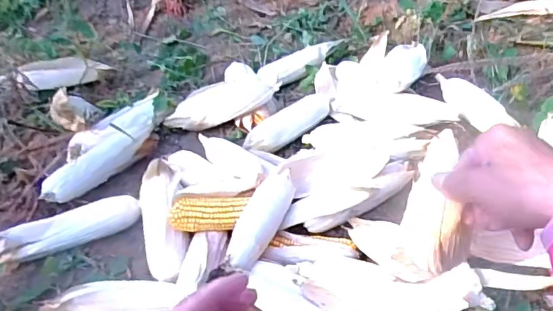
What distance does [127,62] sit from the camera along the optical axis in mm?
1295

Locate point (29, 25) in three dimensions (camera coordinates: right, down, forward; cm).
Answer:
(-62.6, -33.7, 148.4)

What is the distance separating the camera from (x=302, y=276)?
0.724m

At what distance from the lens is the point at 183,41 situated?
1.284 meters

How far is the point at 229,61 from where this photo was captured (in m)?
1.175

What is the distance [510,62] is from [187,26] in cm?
78.6

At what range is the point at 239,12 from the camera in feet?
4.342

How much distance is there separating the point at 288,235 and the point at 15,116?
1.986 feet

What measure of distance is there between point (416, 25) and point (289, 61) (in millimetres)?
311

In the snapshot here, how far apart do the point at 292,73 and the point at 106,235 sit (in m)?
0.458

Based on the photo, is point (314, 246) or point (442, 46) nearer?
point (314, 246)

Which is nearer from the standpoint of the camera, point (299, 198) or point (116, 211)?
point (299, 198)

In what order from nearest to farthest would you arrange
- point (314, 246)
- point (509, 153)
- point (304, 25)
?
point (509, 153) → point (314, 246) → point (304, 25)

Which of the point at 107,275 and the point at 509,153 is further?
the point at 107,275

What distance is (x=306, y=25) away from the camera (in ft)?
4.007

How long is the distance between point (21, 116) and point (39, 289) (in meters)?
0.364

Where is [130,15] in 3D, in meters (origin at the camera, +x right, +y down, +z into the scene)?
(-0.363, -0.359, 1.414)

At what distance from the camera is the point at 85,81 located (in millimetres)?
1186

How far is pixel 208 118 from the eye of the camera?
1.008 meters

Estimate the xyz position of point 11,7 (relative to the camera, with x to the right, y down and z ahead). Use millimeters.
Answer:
(-679, -388, 1509)

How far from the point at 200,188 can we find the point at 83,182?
225mm

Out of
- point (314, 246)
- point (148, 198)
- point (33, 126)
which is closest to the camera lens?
point (314, 246)

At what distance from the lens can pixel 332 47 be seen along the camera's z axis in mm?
1108
